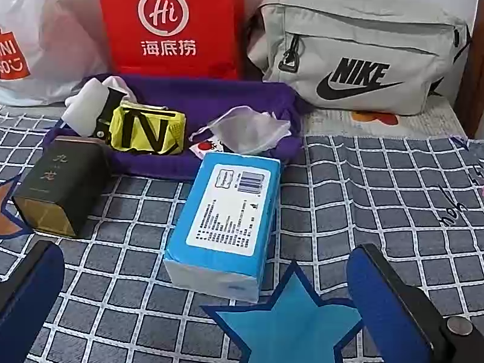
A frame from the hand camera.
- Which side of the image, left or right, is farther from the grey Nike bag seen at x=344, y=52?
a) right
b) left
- b
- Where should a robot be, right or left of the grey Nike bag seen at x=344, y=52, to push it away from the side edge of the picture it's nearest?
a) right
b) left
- a
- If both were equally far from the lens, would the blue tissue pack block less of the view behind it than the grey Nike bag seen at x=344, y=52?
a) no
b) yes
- b
